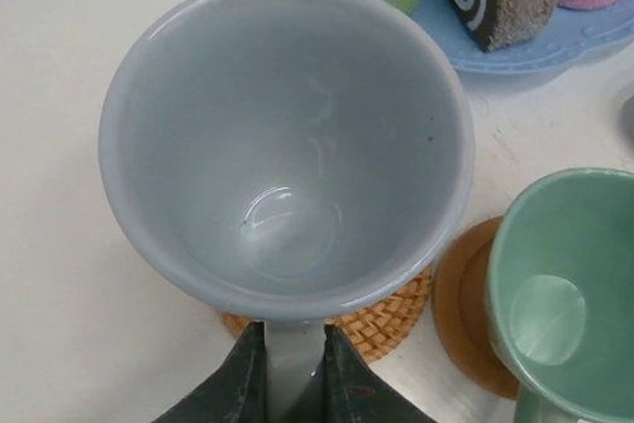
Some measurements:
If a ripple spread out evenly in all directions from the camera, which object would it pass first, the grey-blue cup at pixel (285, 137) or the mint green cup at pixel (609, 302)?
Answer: the grey-blue cup
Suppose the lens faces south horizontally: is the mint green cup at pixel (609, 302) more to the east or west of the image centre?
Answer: west
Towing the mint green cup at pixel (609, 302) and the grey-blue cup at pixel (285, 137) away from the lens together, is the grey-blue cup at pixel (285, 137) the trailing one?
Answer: yes
